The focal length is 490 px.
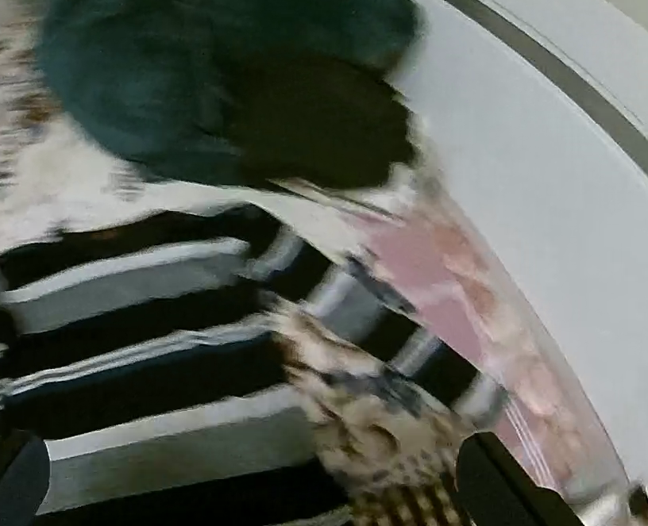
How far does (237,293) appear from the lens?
0.700 m

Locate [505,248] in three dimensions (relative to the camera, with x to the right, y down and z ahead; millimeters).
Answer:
(322, -28, 829)

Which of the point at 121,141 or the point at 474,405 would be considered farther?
the point at 121,141

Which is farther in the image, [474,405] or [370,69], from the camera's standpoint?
[370,69]

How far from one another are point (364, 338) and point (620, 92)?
51.0cm

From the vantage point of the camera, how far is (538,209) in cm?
74.7

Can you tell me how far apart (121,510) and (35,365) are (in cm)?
24.6

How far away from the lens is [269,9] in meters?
0.834

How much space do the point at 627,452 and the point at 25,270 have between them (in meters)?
1.009

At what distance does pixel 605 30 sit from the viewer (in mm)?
547

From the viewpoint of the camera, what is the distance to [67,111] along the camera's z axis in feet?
2.899

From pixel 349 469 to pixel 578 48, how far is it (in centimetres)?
66.1

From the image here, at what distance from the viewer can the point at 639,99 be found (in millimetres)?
533

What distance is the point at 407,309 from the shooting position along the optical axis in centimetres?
71.8

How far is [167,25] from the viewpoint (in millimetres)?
842

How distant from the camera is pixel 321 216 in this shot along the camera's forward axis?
816 millimetres

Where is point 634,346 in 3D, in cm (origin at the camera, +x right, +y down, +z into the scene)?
(46.3, 11.0, 61.0)

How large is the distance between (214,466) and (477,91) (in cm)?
72.3

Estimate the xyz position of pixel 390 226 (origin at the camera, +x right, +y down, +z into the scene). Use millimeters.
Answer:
(112, -61, 821)

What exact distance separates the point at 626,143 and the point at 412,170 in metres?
0.358

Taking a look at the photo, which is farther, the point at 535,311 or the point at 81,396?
the point at 535,311
